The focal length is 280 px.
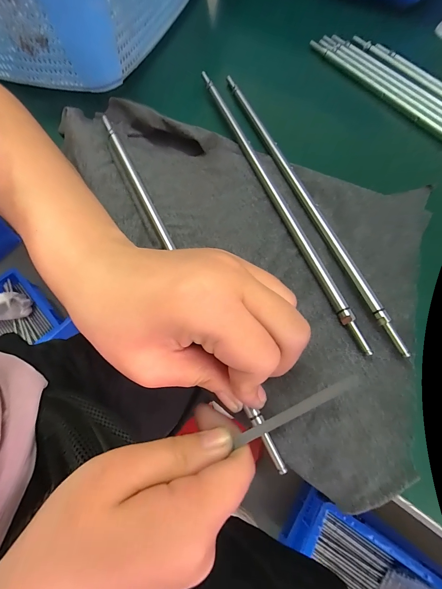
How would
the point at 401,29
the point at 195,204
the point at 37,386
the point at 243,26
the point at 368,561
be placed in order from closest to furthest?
1. the point at 195,204
2. the point at 37,386
3. the point at 401,29
4. the point at 243,26
5. the point at 368,561

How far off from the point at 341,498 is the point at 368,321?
0.091m

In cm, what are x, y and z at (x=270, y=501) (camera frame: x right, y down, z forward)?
(11.3, 47.3, 64.0)

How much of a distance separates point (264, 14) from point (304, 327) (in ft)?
1.583

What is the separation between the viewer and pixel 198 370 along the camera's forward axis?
135mm

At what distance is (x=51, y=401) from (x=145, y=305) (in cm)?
23.4

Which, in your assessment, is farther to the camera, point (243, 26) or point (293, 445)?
point (243, 26)

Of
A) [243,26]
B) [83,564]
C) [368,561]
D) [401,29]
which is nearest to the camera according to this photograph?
[83,564]

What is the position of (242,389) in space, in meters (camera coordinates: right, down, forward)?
(0.010, 0.043, 0.126)

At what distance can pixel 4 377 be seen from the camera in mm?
263

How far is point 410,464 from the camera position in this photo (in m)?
0.130

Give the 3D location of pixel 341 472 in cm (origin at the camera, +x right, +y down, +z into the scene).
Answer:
(5.7, 8.5, 13.4)

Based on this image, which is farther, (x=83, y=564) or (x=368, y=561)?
(x=368, y=561)

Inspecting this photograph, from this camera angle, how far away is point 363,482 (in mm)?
130

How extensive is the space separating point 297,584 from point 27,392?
1.129 feet

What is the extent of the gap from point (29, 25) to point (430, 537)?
101.1 cm

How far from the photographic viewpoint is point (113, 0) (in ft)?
0.729

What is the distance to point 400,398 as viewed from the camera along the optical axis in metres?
0.144

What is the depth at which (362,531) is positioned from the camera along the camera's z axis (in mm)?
544

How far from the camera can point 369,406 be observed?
144 mm

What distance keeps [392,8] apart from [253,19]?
18.3 cm

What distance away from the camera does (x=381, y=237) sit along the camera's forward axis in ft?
0.603

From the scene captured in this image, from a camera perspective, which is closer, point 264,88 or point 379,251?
point 379,251
